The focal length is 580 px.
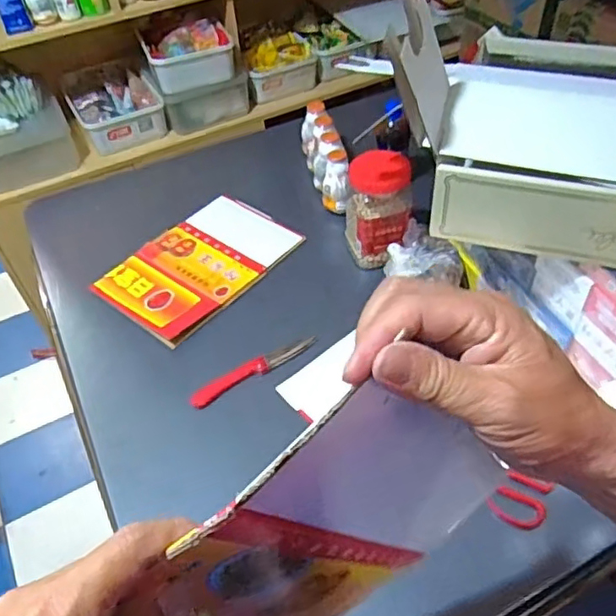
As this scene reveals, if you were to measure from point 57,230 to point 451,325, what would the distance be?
97.4 cm

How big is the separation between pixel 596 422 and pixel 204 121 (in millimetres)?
1593

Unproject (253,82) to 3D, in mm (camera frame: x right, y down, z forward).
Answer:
(-159, -654, 1703)

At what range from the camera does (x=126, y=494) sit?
0.707 m

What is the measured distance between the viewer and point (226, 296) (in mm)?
938

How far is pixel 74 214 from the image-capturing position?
1.105m

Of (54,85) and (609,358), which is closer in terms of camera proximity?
(609,358)

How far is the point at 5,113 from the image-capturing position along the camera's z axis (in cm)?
147.7

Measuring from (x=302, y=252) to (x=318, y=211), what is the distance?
0.343 ft

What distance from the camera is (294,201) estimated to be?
1124mm

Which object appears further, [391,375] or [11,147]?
[11,147]

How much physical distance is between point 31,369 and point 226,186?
1.002 m

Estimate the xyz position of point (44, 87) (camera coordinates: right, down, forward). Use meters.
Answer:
(-0.745, -0.624, 1.667)

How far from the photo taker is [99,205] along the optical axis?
44.74 inches

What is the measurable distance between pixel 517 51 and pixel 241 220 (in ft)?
1.813

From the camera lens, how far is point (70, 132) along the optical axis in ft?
5.100

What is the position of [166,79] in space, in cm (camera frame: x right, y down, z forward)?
(-37.6, -60.7, 156.1)

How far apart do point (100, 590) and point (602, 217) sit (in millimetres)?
586

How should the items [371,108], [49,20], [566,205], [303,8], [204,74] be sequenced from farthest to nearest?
[303,8] → [204,74] → [49,20] → [371,108] → [566,205]

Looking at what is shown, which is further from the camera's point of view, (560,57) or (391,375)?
(560,57)

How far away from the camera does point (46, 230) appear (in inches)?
41.59

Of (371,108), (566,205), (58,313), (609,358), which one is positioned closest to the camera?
(566,205)

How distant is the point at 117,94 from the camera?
1.643 meters
